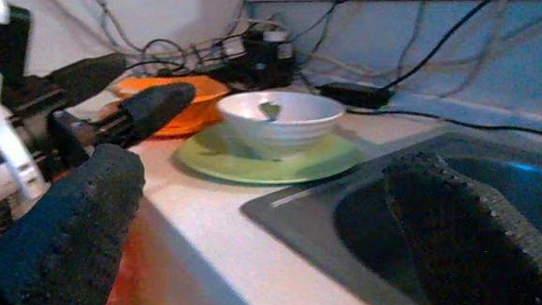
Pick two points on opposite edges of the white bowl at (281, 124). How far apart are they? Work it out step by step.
Real size: about 12.6 cm
Opposite edges: (228, 124), (334, 124)
Size in the image = 334 - 228 = 106 px
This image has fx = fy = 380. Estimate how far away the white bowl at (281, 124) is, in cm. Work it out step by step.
Depth = focal length * real size / size in the image = 380 * 12.6 / 106 = 45.2 cm
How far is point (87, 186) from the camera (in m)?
0.075
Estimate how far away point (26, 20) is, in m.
0.201
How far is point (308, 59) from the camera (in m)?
0.906
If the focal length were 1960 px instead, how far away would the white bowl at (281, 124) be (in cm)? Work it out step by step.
Depth = focal length * real size / size in the image = 1960 * 12.6 / 106 = 233.0 cm
